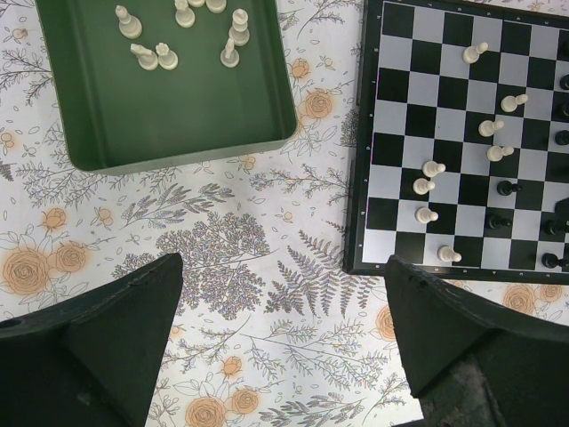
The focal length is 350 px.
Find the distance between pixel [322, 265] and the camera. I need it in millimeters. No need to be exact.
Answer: The camera is 354 mm from pixel [322, 265].
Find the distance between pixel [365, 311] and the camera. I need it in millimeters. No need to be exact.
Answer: The camera is 362 mm from pixel [365, 311].
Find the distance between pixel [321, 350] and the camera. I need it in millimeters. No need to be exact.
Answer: The camera is 358 mm from pixel [321, 350].
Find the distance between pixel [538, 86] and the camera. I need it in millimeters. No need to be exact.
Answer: The camera is 357 mm from pixel [538, 86].
